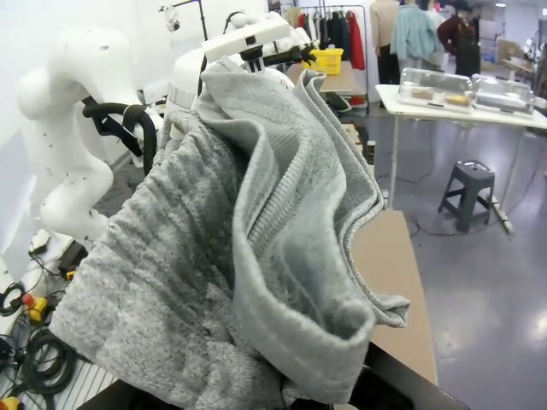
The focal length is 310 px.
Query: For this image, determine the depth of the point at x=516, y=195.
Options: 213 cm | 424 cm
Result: 213 cm
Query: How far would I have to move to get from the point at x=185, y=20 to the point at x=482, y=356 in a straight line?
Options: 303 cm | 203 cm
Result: 303 cm
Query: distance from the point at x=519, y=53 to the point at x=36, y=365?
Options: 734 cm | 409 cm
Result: 734 cm
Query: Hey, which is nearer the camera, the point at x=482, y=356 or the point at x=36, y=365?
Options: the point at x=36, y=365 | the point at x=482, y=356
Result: the point at x=36, y=365
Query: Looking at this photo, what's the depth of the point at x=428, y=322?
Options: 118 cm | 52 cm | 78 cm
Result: 52 cm
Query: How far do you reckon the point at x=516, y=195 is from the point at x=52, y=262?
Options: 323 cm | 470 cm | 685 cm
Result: 323 cm
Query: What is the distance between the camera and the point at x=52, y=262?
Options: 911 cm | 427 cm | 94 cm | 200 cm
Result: 94 cm
